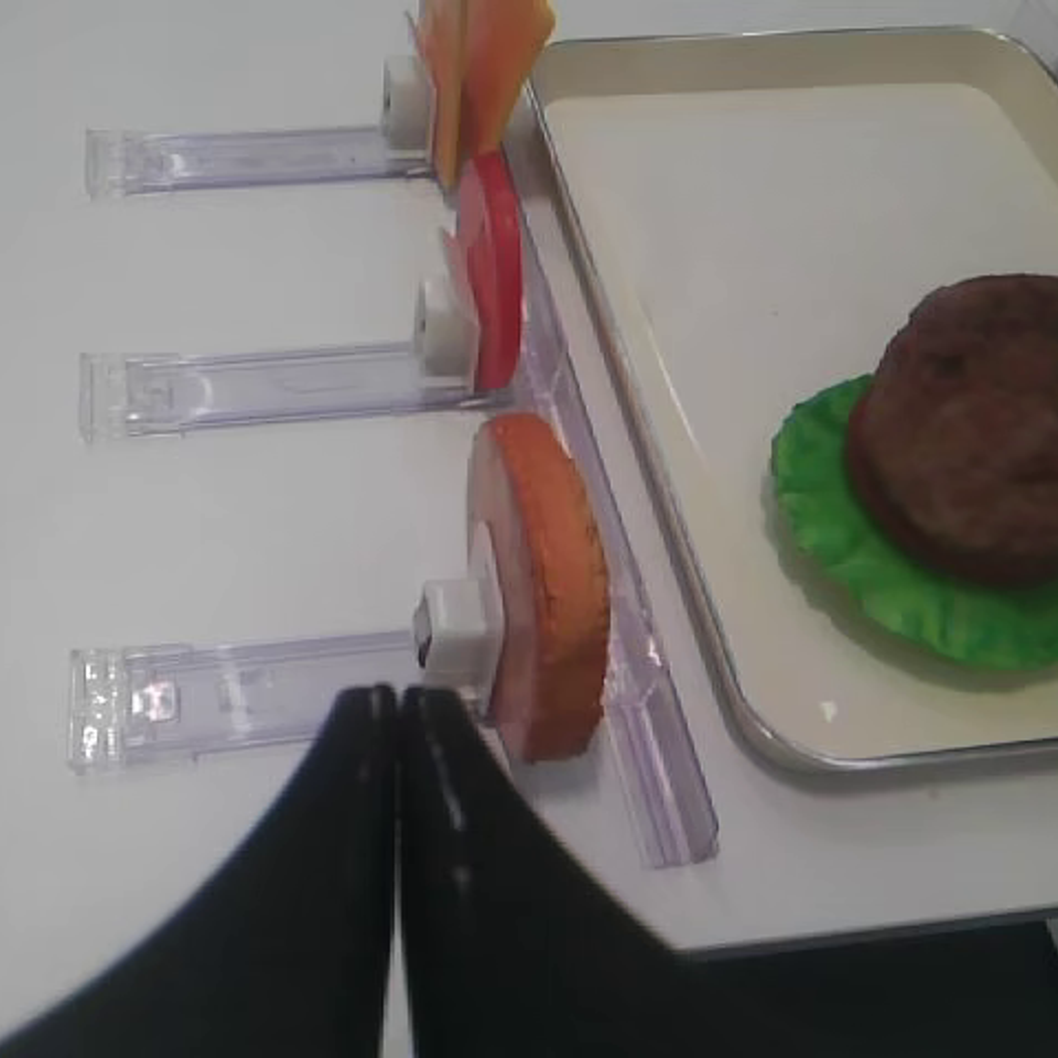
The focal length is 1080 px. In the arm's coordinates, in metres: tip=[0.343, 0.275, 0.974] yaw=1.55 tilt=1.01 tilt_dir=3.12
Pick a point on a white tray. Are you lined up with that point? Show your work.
White tray: pixel (677, 245)
Going straight down, the gripper lands at: (396, 1041)
Error right in the image ≈ 0.116 m
Error up in the image ≈ 0.284 m
Image right, in the arm's axes = (cos(yaw), sin(yaw)) = (cos(1.55), sin(1.55)) = (0.021, 1.000)
Image up, in the arm's axes = (-sin(yaw), cos(yaw)) = (-1.000, 0.021)
Move = error right × image right + error up × image up = 0.116 × (0.021, 1.000) + 0.284 × (-1.000, 0.021) = (-0.282, 0.122) m
Goal = tip + move = (0.343, 0.275) + (-0.282, 0.122) = (0.061, 0.397) m
Length of the move = √((-0.282)² + 0.122²) = 0.307 m
Lined up (within 0.02 m)? 0.307 ≥ 0.02, so no
